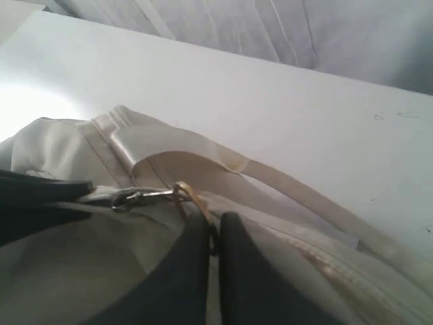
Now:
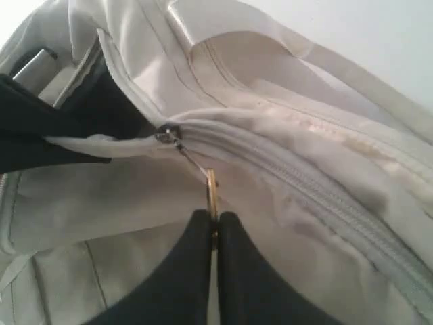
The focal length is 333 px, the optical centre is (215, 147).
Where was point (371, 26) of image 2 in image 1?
[297, 140]
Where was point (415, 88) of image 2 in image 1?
[340, 191]
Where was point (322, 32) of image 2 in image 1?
[259, 147]
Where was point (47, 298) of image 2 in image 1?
out of view
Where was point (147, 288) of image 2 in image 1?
on the gripper
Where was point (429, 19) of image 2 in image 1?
[341, 132]
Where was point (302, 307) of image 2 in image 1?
on the gripper
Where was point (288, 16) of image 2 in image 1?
[231, 136]
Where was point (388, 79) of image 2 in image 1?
[318, 184]
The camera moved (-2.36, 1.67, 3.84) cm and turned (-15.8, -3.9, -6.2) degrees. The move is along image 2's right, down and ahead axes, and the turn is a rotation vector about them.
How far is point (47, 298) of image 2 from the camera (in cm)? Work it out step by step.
Match in image 1: out of view, so can't triangulate
Depth ≈ 30.8 cm
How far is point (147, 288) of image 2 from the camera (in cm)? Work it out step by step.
Match in image 1: it moves with the camera, so can't triangulate
Depth ≈ 7.0 cm
